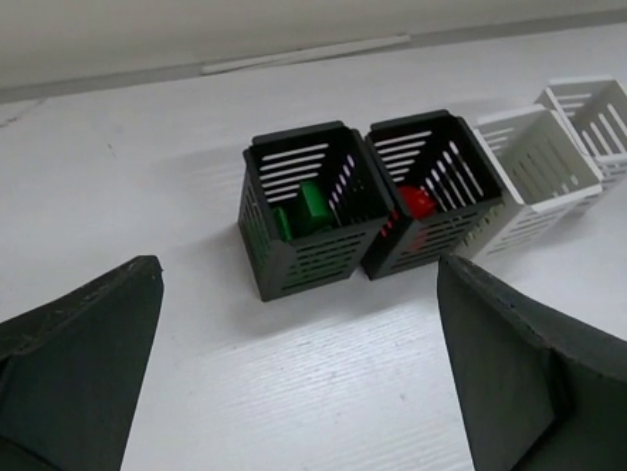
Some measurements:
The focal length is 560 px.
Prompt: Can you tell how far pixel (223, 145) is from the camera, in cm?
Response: 49.2 cm

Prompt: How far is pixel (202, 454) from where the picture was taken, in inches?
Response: 14.8 in

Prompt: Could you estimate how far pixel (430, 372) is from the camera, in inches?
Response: 17.0 in

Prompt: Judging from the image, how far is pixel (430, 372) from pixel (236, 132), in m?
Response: 0.264 m

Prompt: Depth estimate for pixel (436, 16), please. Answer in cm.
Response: 61.8 cm

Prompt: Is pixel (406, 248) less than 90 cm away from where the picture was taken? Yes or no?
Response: Yes

